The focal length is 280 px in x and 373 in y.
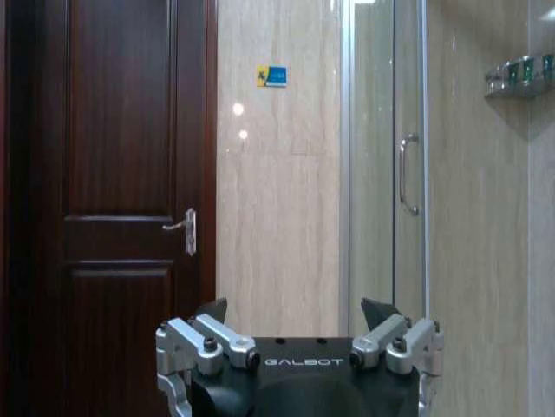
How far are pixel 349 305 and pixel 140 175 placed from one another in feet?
3.153

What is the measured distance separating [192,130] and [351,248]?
0.770m

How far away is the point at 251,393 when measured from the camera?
11.5 cm

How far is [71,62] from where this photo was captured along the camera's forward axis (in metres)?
1.153

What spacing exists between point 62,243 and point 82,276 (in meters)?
0.129

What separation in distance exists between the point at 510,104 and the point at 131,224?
1743 mm

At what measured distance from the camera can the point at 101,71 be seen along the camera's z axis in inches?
45.92

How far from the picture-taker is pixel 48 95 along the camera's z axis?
1.136 meters

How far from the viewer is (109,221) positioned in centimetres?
115.1

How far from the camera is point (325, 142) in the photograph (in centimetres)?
118.0

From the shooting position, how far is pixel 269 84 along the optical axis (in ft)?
3.796

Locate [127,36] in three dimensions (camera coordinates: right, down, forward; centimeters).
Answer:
(-65.5, -55.4, 118.3)

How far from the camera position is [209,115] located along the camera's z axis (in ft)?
3.626

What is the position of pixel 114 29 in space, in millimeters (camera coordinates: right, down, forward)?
(-704, -571, 1178)

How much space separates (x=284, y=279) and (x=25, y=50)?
3.999ft

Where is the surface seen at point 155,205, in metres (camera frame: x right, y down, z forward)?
(-0.529, -0.016, 1.176)

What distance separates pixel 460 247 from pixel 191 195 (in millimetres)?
1210

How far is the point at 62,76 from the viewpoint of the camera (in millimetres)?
1145
